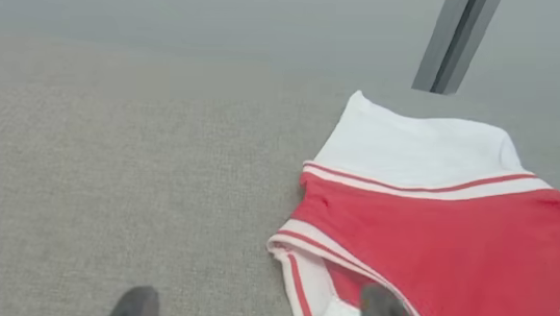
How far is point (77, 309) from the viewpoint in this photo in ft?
0.678

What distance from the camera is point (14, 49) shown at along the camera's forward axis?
394mm

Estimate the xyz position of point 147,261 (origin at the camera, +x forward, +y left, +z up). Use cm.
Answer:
(23.4, 6.2, -4.8)

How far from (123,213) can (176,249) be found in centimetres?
3.7

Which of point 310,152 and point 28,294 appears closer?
point 28,294

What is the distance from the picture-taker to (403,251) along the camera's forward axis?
25.9cm

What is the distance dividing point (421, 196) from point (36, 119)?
0.771 ft

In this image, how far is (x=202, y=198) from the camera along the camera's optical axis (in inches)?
10.91

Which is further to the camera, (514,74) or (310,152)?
(514,74)

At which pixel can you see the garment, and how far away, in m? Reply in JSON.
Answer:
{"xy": [539, 283], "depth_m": 0.251}

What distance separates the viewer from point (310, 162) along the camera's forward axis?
30.4 cm

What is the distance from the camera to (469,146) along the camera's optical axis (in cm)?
35.5

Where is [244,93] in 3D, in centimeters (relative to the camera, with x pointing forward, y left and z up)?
(38.9, 2.6, 4.6)

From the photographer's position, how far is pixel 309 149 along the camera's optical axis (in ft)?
1.102

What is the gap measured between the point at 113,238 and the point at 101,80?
0.166m

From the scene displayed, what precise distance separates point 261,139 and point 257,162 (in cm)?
2.7

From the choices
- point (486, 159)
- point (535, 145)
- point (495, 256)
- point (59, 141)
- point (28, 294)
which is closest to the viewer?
point (28, 294)

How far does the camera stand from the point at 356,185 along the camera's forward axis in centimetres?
29.2
